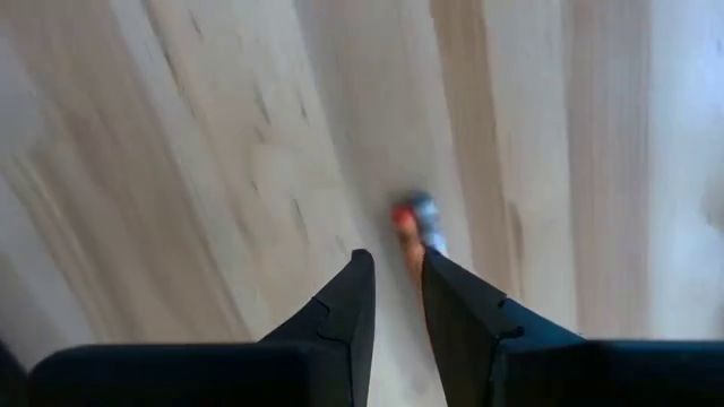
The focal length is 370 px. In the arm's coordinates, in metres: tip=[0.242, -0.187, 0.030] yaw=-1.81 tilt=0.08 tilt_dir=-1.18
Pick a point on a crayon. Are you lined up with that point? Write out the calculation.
Crayon: pixel (413, 222)
Spot straight below the gripper: (388, 220)
Gap right in the picture: about 0.010 m
Gap up in the picture: about 0.000 m
Picture right, in the arm's axes = (cos(yaw), sin(yaw)) = (cos(-1.81), sin(-1.81)) = (-0.237, -0.972)
Picture up, in the arm's axes = (-sin(yaw), cos(yaw)) = (0.972, -0.237)
Move = gap right * picture right + gap up * picture up = 0.010 * (-0.237, -0.972) + 0.000 * (0.972, -0.237) = (-0.002, -0.010) m
Target = tip + move = (0.242, -0.187) + (-0.002, -0.010) = (0.240, -0.197) m
Distance to move = sqrt((-0.002)^2 + (-0.010)^2) = 0.010 m
Lined up (within 0.02 m)? 0.010 < 0.02, so yes
